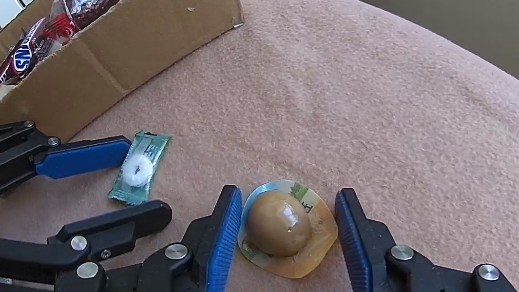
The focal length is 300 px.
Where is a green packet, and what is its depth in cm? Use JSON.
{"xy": [135, 175], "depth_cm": 14.2}
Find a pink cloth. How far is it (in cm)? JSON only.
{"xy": [330, 91], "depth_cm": 16.1}
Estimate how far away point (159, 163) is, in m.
0.152
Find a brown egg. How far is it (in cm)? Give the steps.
Position in the image: (276, 219)
Edge pixels: (249, 208), (308, 240)
Span in the image = √((308 − 249)² + (240 − 208)²) = 67 px
Real span ≈ 2.7 cm
Distance from the camera = focal length × real span ÷ span in the image = 300 × 2.7 ÷ 67 = 12.1 cm
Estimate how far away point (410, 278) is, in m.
0.065
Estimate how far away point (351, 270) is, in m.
0.085
